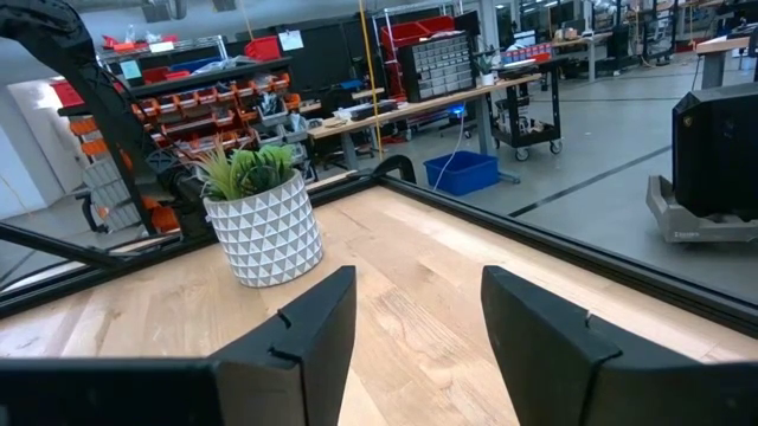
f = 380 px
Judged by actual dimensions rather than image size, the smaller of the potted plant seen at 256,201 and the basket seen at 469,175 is the potted plant.
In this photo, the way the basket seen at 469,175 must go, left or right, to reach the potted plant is left.
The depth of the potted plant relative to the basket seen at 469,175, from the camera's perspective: closer.
